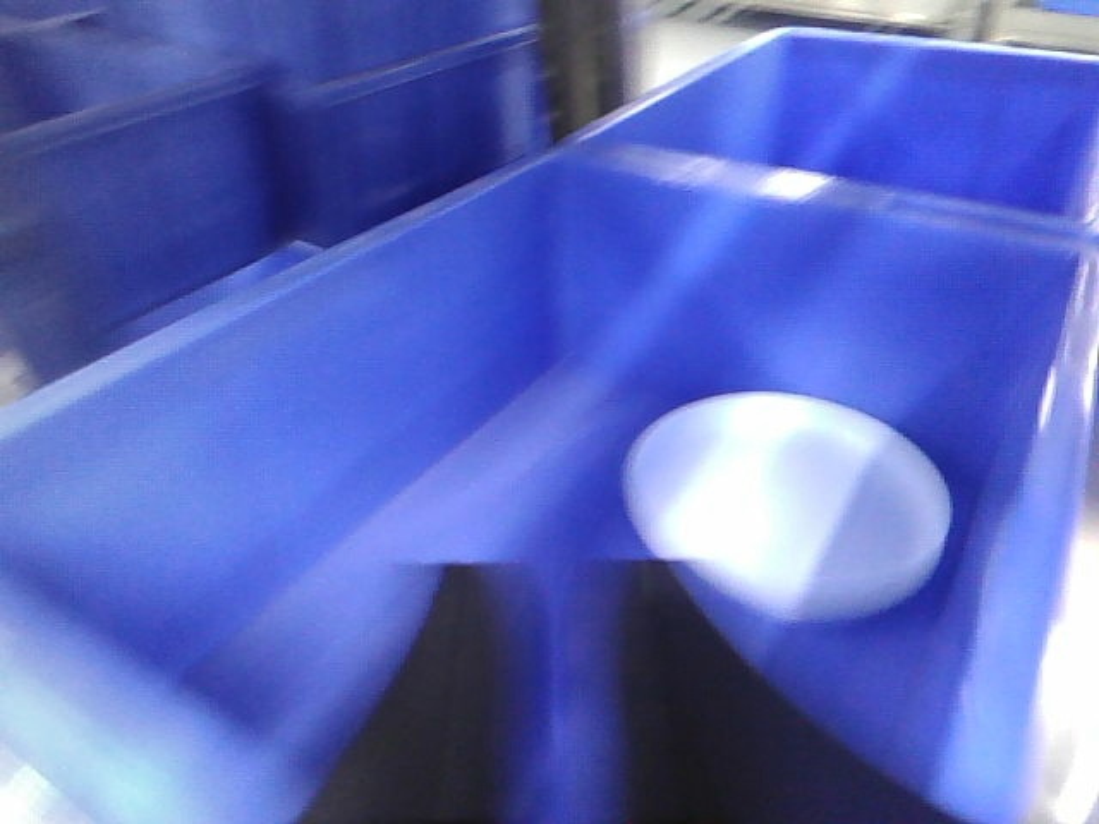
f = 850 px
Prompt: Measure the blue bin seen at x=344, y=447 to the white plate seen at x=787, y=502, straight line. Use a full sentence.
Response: The real-world distance between the blue bin seen at x=344, y=447 and the white plate seen at x=787, y=502 is approximately 10.2 in.

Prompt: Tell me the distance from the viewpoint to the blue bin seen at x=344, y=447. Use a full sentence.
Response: The blue bin seen at x=344, y=447 is at a depth of 18.7 in.

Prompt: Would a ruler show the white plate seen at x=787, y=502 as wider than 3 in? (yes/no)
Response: yes

